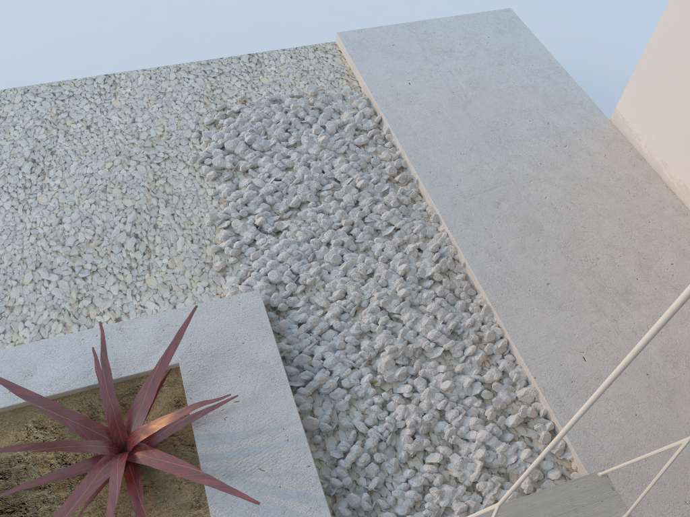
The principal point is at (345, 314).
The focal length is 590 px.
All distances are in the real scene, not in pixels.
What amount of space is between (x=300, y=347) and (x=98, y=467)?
0.77 metres

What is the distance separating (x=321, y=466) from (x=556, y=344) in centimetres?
97

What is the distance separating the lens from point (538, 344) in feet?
7.14

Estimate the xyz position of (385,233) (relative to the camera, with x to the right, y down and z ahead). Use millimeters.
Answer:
(168, -339, 2496)

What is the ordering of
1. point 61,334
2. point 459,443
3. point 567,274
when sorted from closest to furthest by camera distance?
point 459,443, point 61,334, point 567,274

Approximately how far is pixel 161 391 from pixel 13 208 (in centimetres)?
117

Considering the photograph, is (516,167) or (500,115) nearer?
(516,167)

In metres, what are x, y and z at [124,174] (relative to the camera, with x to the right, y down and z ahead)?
(-0.98, -0.62, 2.63)

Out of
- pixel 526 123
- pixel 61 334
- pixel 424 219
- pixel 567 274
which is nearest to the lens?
pixel 61 334

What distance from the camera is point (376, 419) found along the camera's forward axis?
79.5 inches

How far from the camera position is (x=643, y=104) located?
107 inches

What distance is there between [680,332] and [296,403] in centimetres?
146

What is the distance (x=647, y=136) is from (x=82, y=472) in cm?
271

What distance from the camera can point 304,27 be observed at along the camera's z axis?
451 centimetres

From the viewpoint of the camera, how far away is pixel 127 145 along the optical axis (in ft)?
8.99

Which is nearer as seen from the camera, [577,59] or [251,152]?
[251,152]

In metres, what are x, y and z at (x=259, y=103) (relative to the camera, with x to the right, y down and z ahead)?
(-0.42, -1.04, 2.92)

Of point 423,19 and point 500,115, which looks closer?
point 500,115

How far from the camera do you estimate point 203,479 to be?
165 cm

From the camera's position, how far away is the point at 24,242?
2390mm

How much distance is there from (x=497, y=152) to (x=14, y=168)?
2172mm

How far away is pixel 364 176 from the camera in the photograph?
2654 millimetres

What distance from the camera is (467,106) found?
294 centimetres
